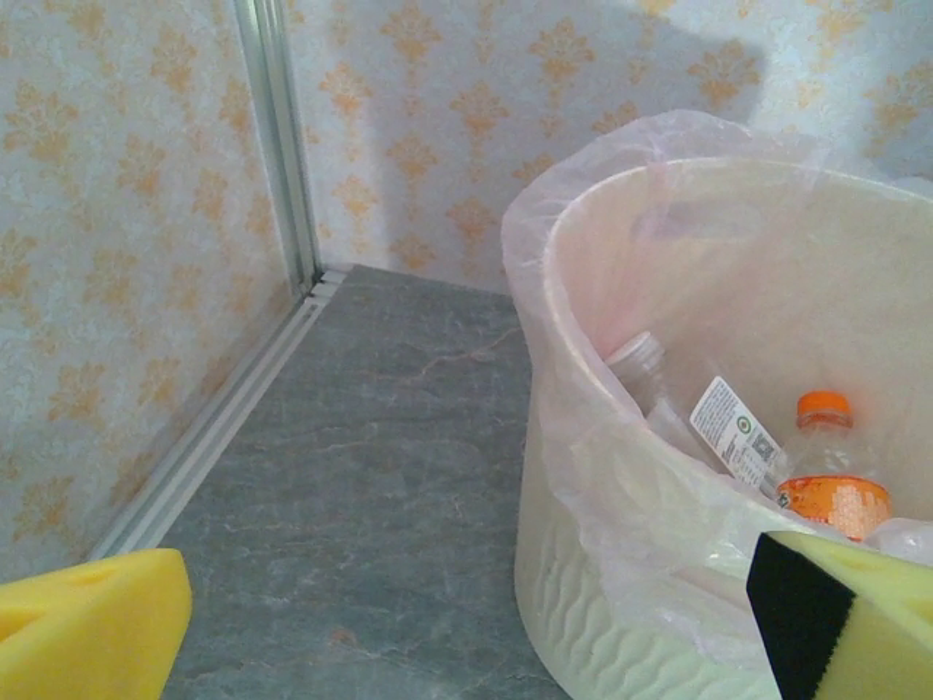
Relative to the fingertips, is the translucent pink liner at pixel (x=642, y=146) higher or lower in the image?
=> higher
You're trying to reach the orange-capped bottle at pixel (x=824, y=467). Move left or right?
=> right
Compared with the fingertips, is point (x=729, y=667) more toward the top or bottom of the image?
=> bottom
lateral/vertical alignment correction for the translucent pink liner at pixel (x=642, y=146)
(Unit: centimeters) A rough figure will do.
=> 10 right; 4 up
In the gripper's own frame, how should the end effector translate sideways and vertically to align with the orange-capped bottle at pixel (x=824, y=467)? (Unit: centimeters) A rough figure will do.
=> 23 right; 15 down
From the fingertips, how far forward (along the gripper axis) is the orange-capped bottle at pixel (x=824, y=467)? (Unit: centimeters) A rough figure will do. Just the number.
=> 22
